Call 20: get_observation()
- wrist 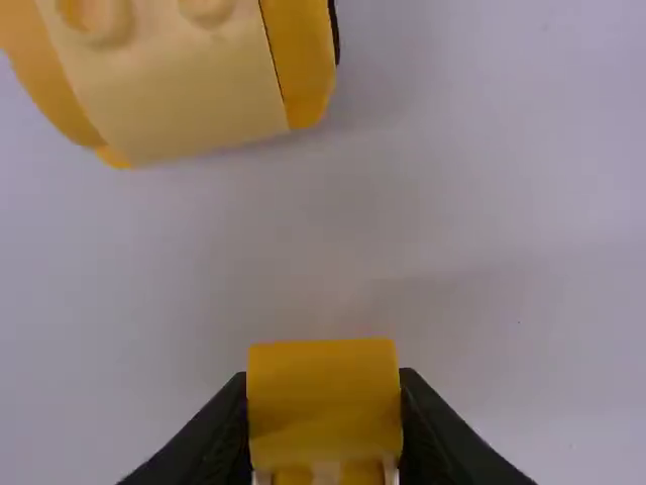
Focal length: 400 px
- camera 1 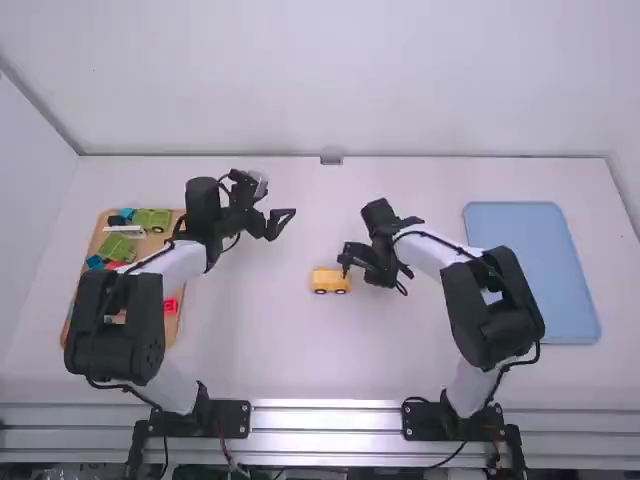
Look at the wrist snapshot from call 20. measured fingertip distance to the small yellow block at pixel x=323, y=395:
1.4 centimetres.
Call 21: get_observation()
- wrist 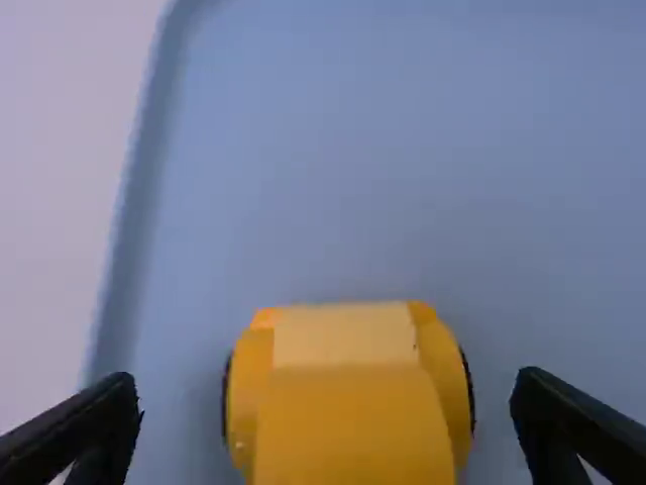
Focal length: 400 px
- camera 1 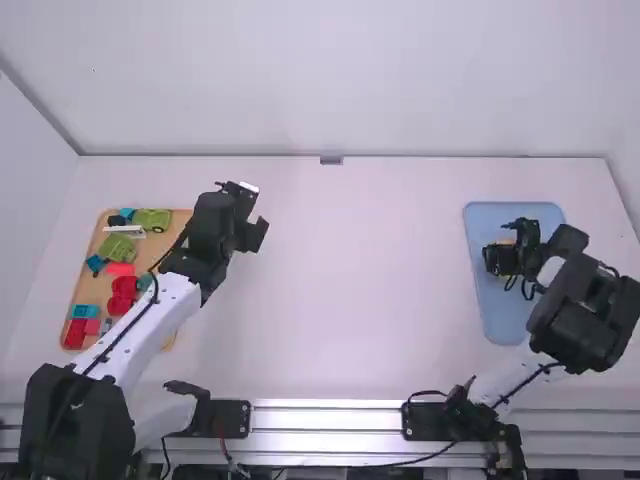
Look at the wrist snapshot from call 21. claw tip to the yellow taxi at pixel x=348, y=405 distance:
2.1 centimetres.
